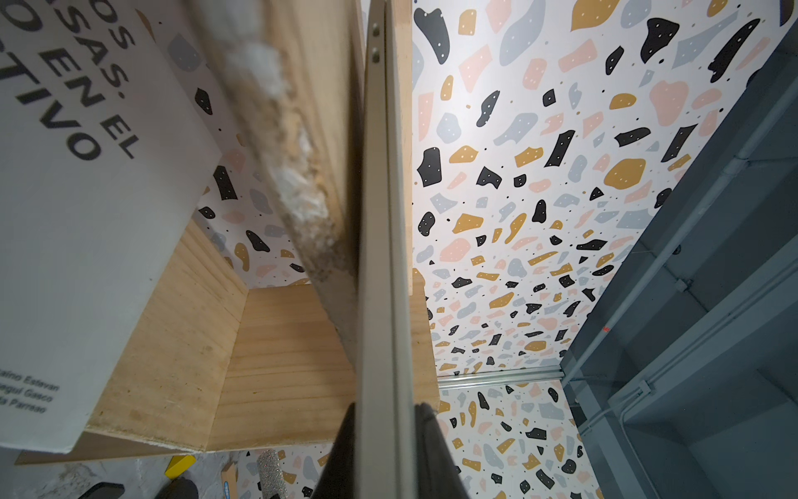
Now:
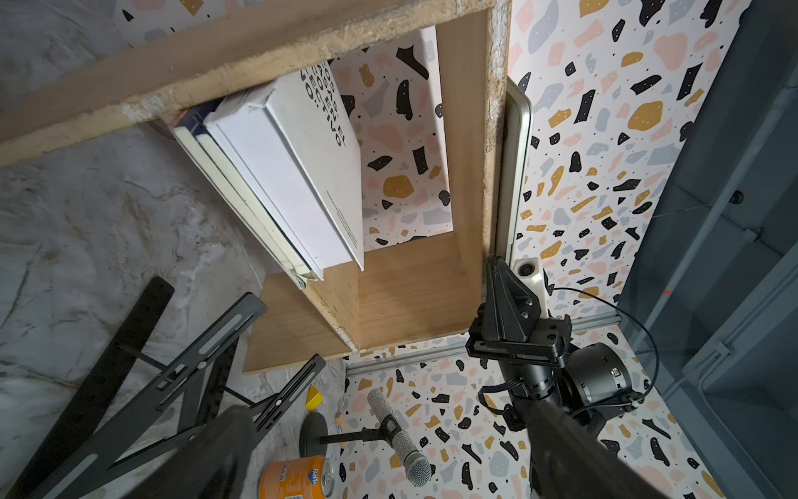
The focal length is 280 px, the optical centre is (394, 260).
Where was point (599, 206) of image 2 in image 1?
[559, 262]
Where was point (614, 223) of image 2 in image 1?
[571, 282]
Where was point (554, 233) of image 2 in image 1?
[506, 284]
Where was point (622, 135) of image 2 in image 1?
[596, 190]
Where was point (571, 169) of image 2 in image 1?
[534, 218]
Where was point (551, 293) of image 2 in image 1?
[497, 343]
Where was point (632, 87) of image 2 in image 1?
[617, 137]
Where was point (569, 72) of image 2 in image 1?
[547, 102]
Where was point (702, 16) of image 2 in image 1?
[710, 67]
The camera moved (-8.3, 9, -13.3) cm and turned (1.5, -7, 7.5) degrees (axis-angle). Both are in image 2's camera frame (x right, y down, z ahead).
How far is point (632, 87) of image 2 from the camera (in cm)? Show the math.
Same point in image 1: (617, 137)
Lens distortion: small, but non-square pixels can throw off triangulation
Estimated depth ~ 48.9 cm
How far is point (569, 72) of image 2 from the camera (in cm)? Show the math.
Same point in image 1: (547, 102)
Lens distortion: small, but non-square pixels can throw off triangulation
Estimated depth ~ 46.7 cm
